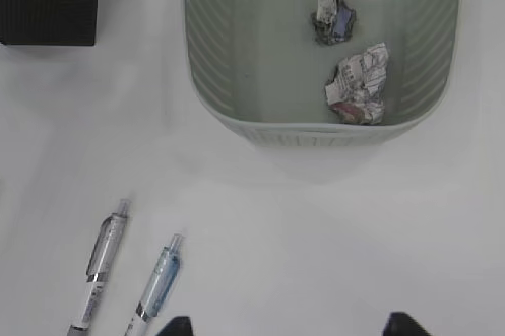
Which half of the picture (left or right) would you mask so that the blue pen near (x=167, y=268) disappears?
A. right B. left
B

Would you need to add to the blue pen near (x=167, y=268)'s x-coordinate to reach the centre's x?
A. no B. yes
B

